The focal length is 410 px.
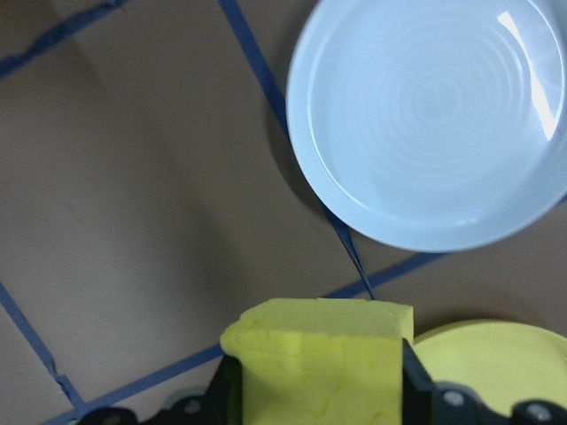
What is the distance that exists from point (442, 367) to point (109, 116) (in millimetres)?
284

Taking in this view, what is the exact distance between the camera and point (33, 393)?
320 millimetres

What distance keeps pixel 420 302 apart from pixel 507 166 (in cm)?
10.6

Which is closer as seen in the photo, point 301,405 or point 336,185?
point 301,405

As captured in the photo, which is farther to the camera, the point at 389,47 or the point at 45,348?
the point at 45,348

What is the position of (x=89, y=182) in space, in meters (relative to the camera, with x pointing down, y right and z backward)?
(-0.019, -0.131, -0.272)

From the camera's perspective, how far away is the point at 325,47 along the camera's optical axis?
238mm

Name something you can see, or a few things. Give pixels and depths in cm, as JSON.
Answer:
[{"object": "light blue plate", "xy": [429, 115], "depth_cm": 24.8}, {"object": "yellow foam block", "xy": [319, 354], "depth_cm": 12.3}, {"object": "pale yellow plate", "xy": [484, 354], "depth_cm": 28.8}]

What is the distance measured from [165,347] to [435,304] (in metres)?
0.198

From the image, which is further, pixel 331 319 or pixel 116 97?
pixel 116 97

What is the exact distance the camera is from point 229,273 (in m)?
0.284

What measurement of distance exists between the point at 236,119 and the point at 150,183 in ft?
0.235

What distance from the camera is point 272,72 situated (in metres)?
0.252

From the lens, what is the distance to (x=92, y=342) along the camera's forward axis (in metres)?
0.303

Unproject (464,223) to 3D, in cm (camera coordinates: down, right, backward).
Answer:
(0.7, 11.4, -26.3)

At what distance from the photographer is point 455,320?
288 millimetres

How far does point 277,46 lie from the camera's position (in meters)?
0.248

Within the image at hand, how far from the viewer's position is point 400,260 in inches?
10.94
